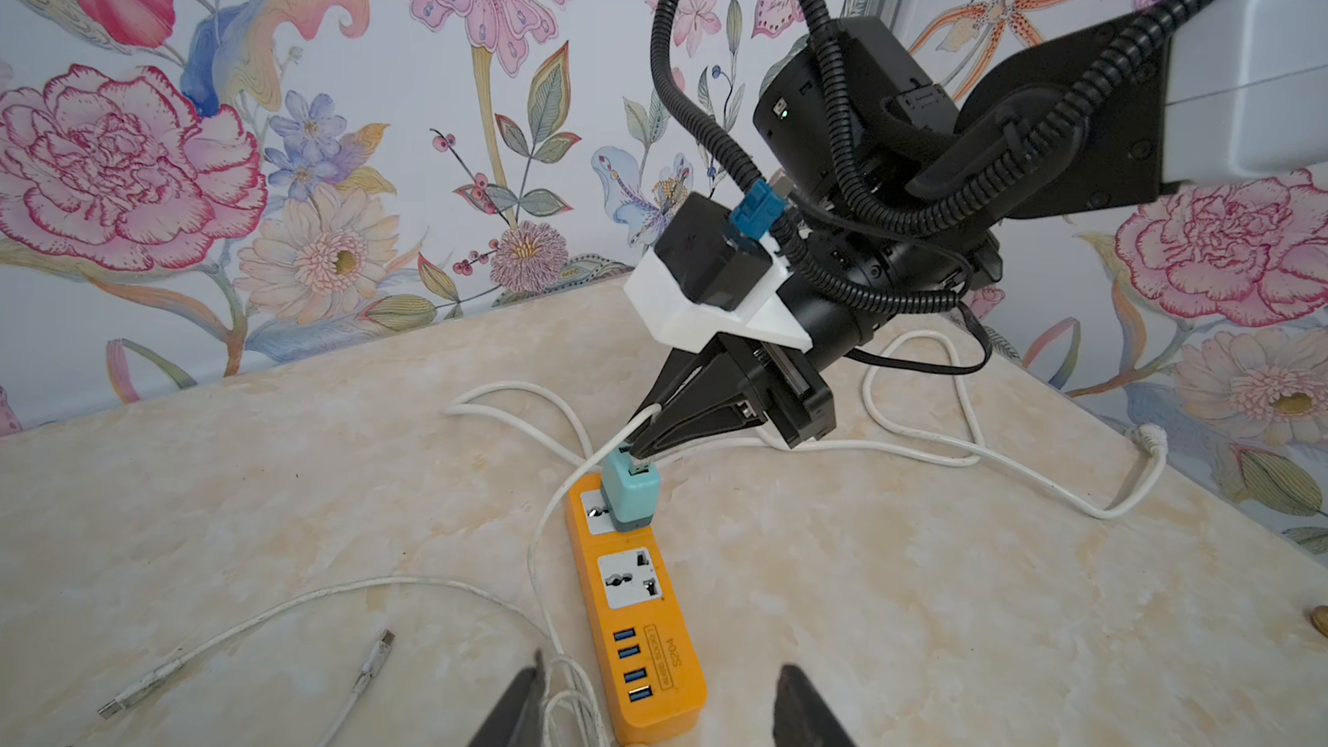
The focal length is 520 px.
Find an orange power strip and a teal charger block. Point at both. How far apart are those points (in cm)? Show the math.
Orange power strip: at (641, 635), depth ≈ 29.2 cm
Teal charger block: at (631, 485), depth ≈ 31.6 cm
Offset across the image ≈ 7.7 cm
Depth offset = 31.6 - 29.2 = 2.4 cm
Straight-line distance = √(offset across the image² + depth offset²) = √(7.7² + 2.4²) = 8.1 cm
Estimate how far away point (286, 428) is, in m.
0.416
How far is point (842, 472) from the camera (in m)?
0.440
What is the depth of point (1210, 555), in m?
0.412
